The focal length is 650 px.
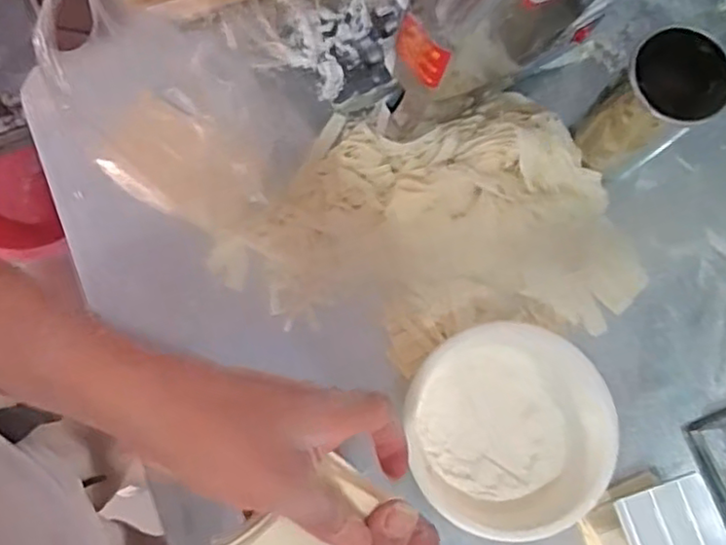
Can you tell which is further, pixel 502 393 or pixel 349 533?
pixel 502 393

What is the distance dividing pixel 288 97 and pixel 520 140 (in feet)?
0.84

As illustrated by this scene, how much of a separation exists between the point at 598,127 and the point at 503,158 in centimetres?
11.2

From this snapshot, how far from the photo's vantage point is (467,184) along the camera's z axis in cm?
65.2

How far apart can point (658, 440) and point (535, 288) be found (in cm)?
20.0

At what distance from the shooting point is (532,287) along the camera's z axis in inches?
27.47

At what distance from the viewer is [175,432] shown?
0.27 meters

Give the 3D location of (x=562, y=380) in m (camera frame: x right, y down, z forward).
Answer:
(0.192, 0.105, 0.643)

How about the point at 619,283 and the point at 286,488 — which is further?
the point at 619,283

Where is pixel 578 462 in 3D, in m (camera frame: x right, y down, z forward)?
(0.206, 0.183, 0.633)

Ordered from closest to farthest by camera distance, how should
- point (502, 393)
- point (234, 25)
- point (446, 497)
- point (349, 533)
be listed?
point (349, 533) → point (446, 497) → point (502, 393) → point (234, 25)

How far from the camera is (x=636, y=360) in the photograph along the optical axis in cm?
69.8

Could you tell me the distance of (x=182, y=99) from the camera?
692 mm

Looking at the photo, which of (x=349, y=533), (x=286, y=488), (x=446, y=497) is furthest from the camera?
(x=446, y=497)

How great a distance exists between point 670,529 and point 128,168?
25.31 inches

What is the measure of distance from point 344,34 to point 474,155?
0.720 feet

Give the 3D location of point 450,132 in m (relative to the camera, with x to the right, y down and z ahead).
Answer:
(0.088, -0.143, 0.686)

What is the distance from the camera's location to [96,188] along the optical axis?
0.67 m

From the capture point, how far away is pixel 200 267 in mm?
677

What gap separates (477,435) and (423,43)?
1.226 feet

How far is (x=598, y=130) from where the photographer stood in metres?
0.69

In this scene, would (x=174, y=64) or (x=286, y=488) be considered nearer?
(x=286, y=488)

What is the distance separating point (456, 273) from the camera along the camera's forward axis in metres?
0.67
